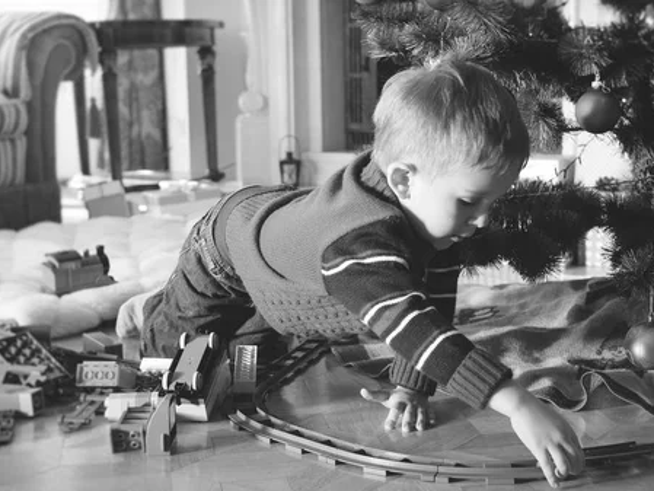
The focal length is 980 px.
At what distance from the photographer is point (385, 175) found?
44.7 inches

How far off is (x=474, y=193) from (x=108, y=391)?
1.94ft

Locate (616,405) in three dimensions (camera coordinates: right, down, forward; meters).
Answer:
(0.38, 0.21, 1.28)

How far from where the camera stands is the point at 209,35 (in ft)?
11.5

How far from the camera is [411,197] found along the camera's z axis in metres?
1.10

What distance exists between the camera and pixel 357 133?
11.7 ft

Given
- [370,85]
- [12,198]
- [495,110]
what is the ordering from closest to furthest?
[495,110] → [12,198] → [370,85]

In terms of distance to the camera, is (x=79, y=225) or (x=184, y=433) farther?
(x=79, y=225)

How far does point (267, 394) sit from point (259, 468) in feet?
0.77

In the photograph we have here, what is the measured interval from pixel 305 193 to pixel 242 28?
283 cm

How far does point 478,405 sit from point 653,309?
1.83 ft

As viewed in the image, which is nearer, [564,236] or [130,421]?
[130,421]

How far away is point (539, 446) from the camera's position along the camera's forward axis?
88cm

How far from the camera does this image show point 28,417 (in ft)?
4.19

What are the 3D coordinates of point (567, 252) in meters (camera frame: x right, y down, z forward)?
(0.36, 0.01, 1.48)

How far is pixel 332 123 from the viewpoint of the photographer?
3601 mm

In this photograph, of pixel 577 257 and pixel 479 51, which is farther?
pixel 577 257

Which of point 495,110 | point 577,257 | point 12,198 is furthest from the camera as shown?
point 12,198

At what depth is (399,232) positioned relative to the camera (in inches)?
42.7

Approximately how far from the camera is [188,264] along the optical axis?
4.75 feet

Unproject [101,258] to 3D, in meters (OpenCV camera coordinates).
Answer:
(-0.42, 0.02, 1.85)

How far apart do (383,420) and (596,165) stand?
3.40 feet

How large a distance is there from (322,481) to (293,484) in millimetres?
32
